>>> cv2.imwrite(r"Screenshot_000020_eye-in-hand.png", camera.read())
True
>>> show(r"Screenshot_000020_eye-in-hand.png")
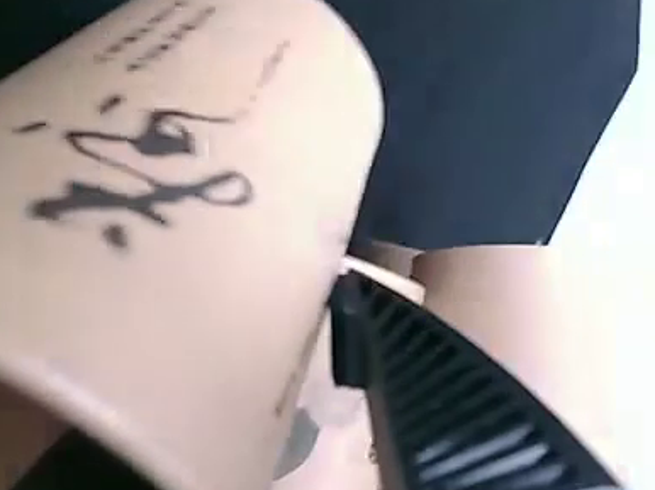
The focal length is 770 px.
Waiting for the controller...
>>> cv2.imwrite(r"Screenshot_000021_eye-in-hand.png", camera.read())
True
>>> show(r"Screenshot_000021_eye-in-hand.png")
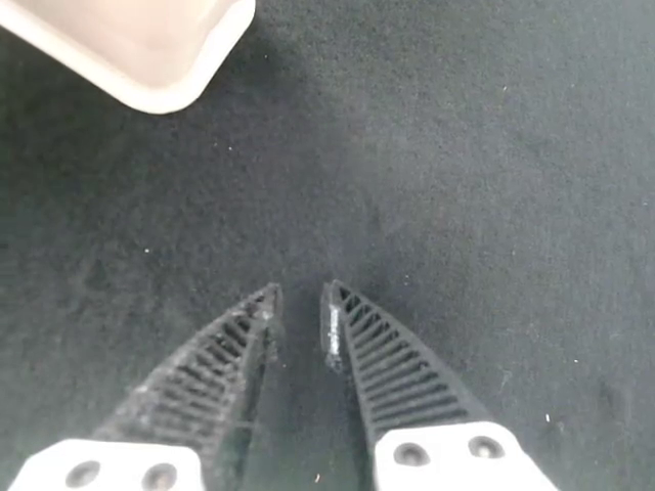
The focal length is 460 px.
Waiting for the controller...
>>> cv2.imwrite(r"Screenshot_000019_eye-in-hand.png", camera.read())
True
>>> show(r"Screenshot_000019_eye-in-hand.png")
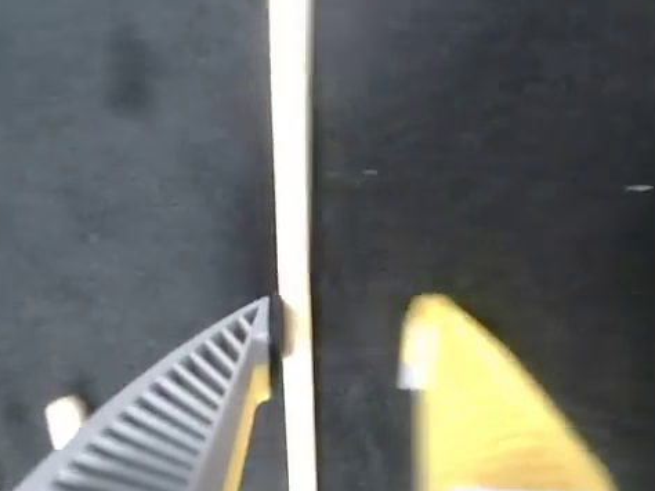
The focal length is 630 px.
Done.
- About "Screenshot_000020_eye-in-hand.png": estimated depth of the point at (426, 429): 0.099 meters.
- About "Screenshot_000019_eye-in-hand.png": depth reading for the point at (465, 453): 0.092 meters.
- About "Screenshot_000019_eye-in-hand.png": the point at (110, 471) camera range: 0.085 meters.
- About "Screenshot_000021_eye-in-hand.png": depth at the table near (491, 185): 0.214 meters.
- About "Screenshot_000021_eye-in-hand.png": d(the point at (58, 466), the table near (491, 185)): 0.194 meters.
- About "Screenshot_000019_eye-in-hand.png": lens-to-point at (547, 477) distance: 0.087 meters.
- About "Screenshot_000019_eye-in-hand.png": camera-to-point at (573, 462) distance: 0.090 meters.
